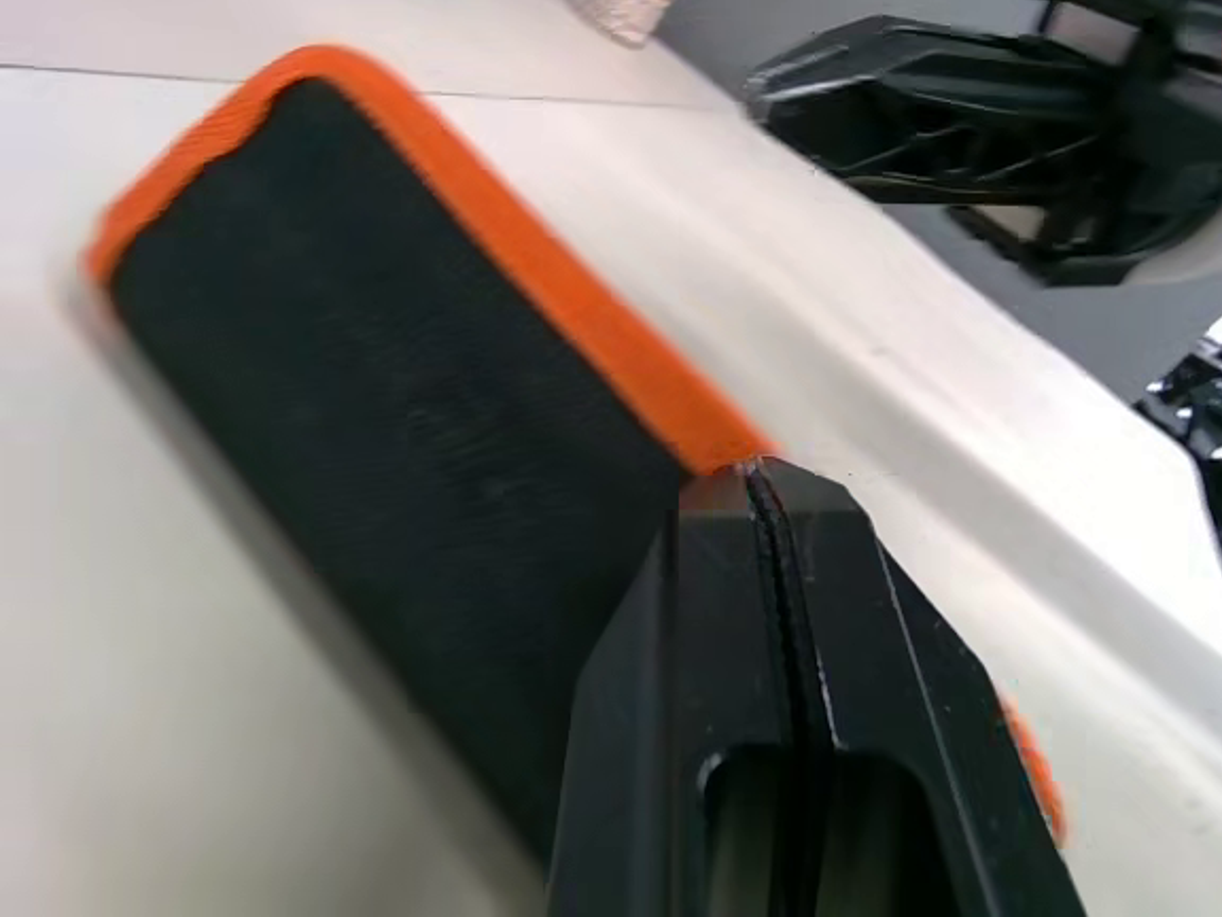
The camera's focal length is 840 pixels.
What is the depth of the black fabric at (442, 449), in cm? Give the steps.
Real size ≈ 5.3 cm
Opposite edges: (311, 559), (569, 345)
Size in pixels = √((569 − 311)² + (559 − 345)²) = 335 px
Depth = focal length × real size / size in pixels = 840 × 5.3 / 335 = 13.3 cm
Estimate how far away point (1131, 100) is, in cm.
15.5
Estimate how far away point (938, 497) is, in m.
0.302
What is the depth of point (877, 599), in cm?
6.8
